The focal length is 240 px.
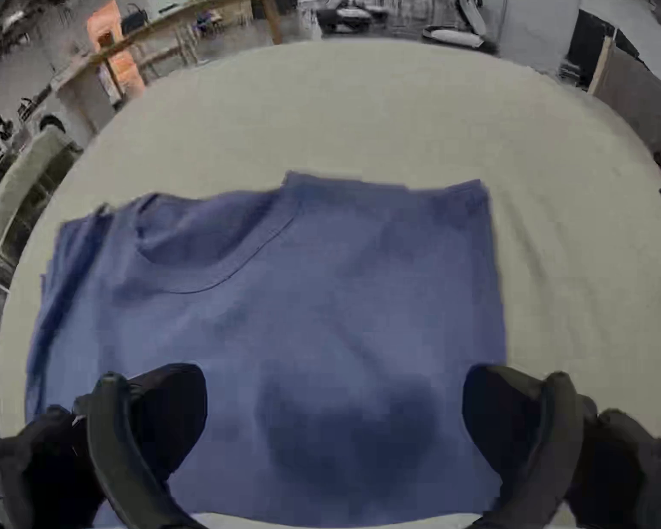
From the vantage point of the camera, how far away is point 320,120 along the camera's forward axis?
0.902ft

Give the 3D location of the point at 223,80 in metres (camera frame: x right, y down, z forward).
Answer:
(-0.249, -0.414, 0.416)

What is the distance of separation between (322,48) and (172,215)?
0.632 meters

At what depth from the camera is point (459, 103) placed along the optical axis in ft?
0.967

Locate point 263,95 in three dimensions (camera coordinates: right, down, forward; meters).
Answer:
(-0.116, -0.286, 0.338)

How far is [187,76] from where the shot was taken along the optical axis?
506 mm

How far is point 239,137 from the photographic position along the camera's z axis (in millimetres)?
271

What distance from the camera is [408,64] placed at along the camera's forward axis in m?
0.399

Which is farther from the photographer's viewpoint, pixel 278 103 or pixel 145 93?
pixel 145 93

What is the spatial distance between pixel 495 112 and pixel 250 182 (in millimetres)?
393

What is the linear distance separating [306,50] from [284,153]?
1.722 ft

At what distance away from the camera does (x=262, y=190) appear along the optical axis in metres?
0.217

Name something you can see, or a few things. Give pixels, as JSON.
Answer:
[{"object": "blue cloth", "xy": [301, 299]}]

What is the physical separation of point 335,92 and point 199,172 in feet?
0.784

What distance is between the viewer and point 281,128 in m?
0.273

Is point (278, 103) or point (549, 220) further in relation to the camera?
point (278, 103)

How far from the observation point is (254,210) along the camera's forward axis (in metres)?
0.201

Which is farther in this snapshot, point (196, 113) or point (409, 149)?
point (196, 113)
